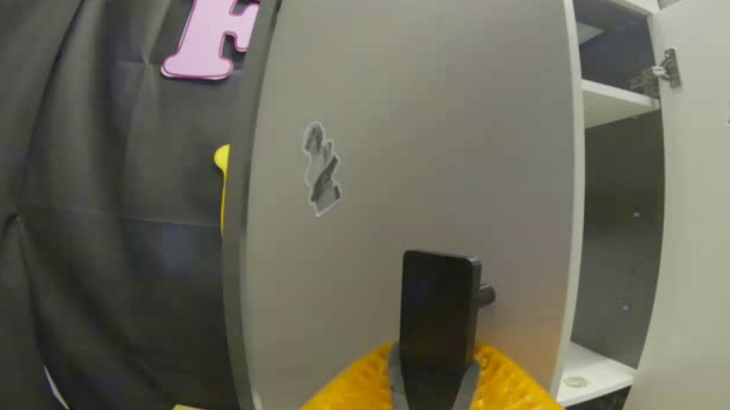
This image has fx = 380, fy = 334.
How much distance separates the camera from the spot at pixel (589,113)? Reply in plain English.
Close to 457 mm.
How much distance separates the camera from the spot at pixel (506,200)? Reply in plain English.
Close to 142 mm.
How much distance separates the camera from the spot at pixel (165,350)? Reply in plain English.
Close to 690 mm.
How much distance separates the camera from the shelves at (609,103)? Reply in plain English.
Close to 400 mm.
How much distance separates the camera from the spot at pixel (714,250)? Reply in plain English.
Close to 292 mm.
